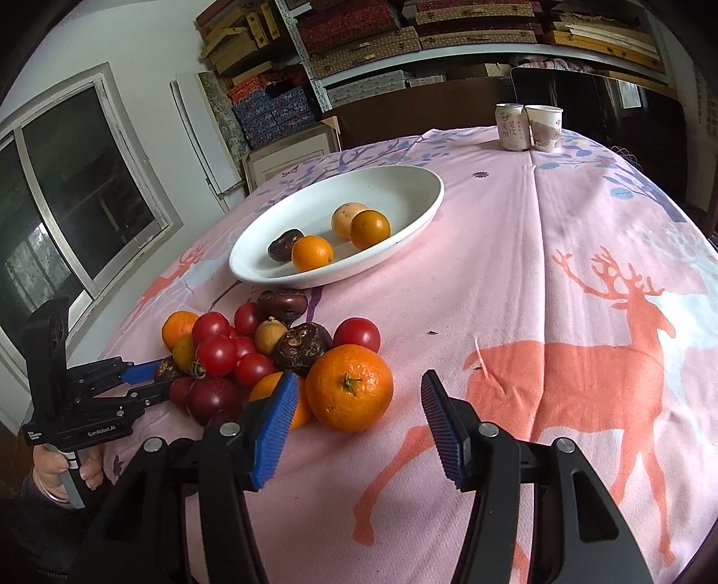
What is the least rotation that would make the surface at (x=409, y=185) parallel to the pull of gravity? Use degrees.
53°
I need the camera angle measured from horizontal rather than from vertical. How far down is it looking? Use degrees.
35°
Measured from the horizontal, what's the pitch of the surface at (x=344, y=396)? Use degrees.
43°
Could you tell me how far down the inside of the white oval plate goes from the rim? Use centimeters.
3.2 centimeters
